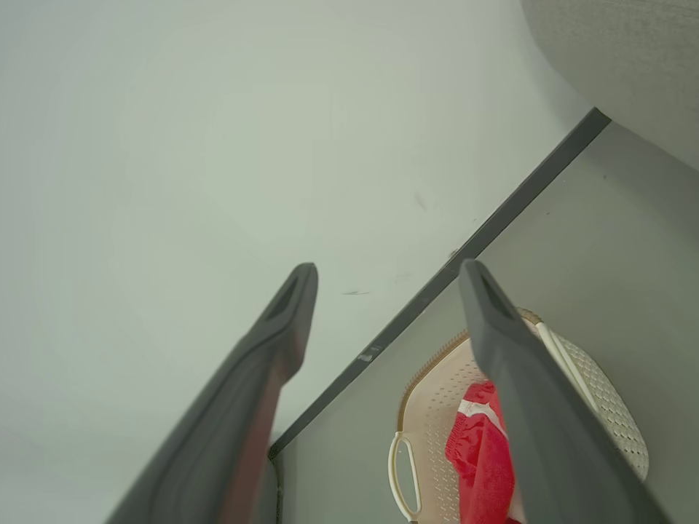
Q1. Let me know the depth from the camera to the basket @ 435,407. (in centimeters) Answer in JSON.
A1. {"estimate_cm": 55.5}

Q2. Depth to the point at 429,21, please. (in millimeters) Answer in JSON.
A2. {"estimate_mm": 440}

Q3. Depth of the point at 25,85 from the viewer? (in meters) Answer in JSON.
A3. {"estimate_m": 0.455}

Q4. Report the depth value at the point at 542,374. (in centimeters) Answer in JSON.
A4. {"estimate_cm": 6.7}

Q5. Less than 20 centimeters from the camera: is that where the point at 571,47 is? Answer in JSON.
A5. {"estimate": false}

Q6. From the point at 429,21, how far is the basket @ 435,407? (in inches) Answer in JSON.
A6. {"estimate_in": 21.4}

